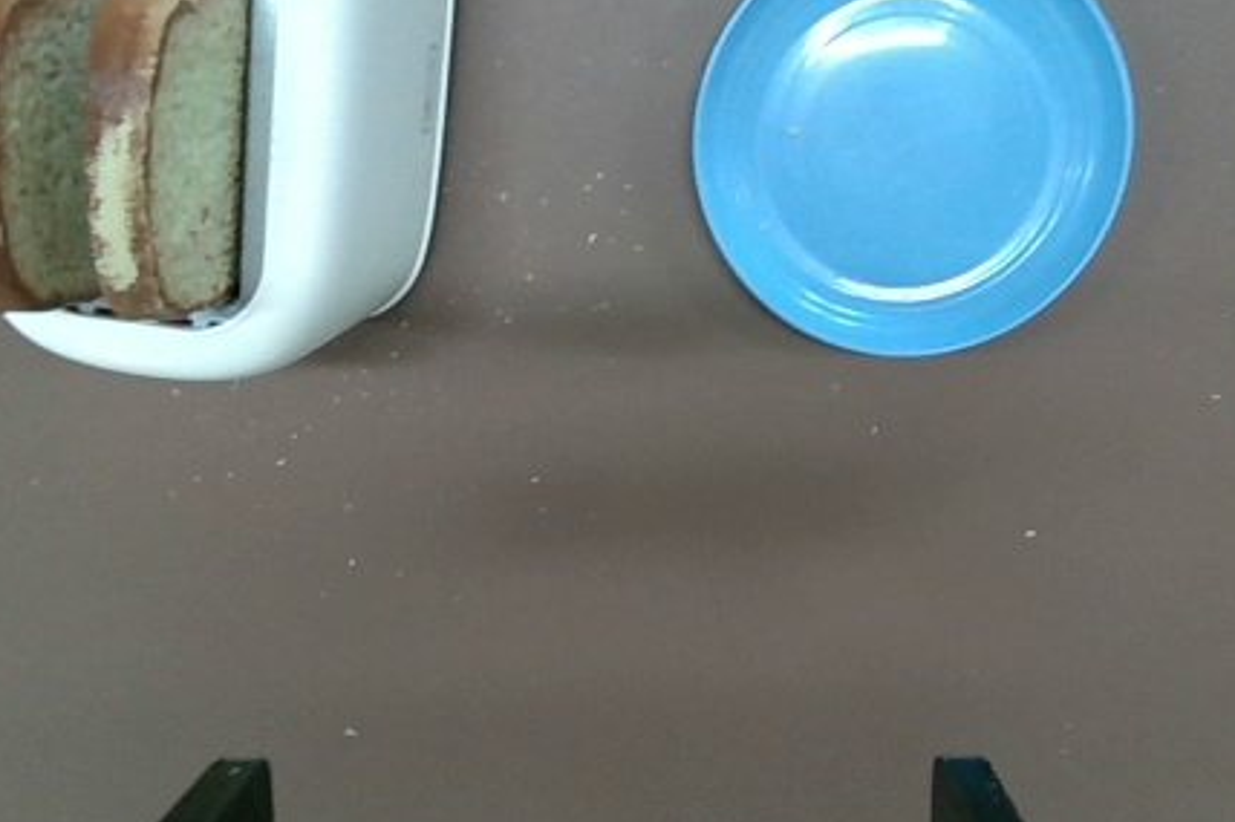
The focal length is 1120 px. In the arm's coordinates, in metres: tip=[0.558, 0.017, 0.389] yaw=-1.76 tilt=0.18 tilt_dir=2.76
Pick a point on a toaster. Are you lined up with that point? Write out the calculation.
Toaster: pixel (321, 1)
Spot straight below the gripper: (683, 272)
Gap right in the picture ≈ -0.113 m
Gap up in the picture ≈ 0.123 m
Picture right, in the arm's axes = (cos(yaw), sin(yaw)) = (cos(-1.76), sin(-1.76)) = (-0.188, -0.982)
Picture up, in the arm's axes = (-sin(yaw), cos(yaw)) = (0.982, -0.188)
Move = gap right × picture right + gap up × picture up = -0.113 × (-0.188, -0.982) + 0.123 × (0.982, -0.188) = (0.142, 0.088) m
Target = tip + move = (0.558, 0.017) + (0.142, 0.088) = (0.700, 0.105) m
Distance to move = √(0.142² + 0.088²) = 0.167 m
Lined up (within 0.02 m)? 0.167 ≥ 0.02, so no
